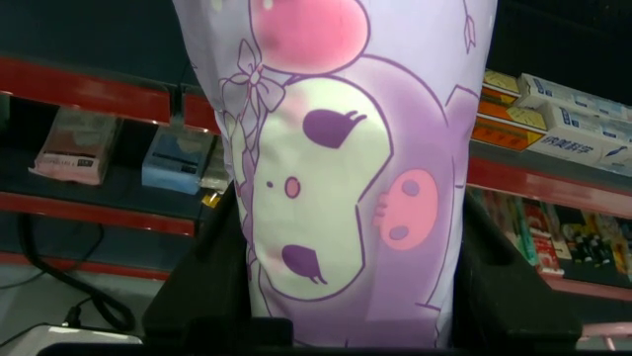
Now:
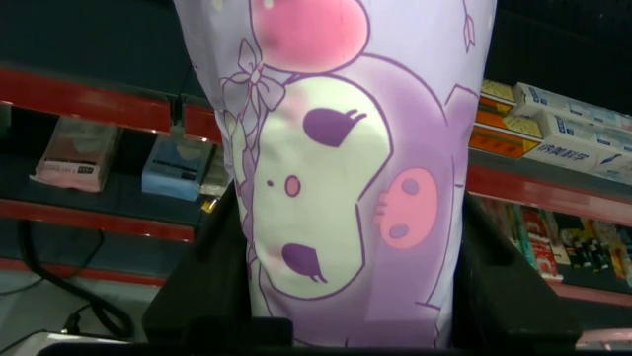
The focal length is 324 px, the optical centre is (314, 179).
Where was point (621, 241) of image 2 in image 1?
[623, 236]
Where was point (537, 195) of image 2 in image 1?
[540, 188]
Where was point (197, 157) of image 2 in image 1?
[198, 150]
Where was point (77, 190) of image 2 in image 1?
[77, 183]
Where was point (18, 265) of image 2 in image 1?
[18, 259]
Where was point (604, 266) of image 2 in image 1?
[606, 261]
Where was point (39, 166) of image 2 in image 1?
[38, 159]
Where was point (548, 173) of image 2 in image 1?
[552, 166]
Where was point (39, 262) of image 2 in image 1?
[40, 256]
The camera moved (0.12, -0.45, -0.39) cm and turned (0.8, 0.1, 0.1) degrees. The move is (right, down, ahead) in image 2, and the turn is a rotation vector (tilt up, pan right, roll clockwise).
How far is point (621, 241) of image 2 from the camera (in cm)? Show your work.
Same point in image 1: (623, 236)
Lens distortion: small
Without the rotation = (623, 236) rotated by (-0.8, -0.1, -0.1) degrees = (623, 240)
Parallax in x = 623 - 621 = 2 px, too small to triangulate
Depth by eye ≈ 94.0 cm
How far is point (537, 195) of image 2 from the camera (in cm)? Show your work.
Same point in image 1: (540, 188)
Lens distortion: small
Without the rotation = (540, 188) rotated by (-0.8, -0.1, -0.1) degrees = (539, 192)
Parallax in y = 192 - 195 = -3 px, too small to triangulate
Depth by eye ≈ 42.1 cm
